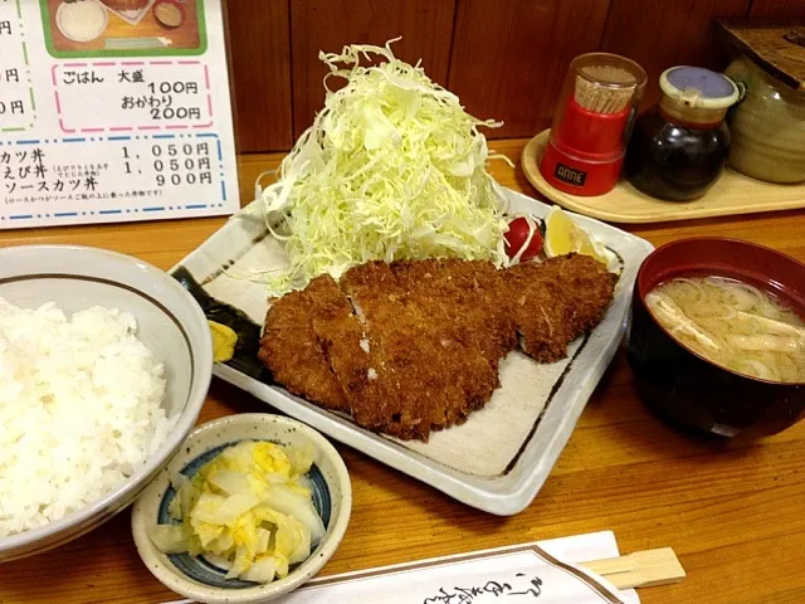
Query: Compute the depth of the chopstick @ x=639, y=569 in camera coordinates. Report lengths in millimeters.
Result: Depth: 507 millimeters.
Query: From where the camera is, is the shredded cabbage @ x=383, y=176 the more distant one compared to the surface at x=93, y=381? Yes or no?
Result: Yes.
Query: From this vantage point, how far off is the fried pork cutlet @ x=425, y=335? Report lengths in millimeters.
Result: About 554 millimeters.
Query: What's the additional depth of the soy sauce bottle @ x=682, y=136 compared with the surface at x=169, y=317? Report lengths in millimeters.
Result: Around 146 millimeters, I think.
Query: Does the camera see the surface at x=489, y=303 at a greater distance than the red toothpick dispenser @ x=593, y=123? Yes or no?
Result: No.
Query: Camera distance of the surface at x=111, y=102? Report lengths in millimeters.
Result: It's roughly 601 millimeters from the lens.
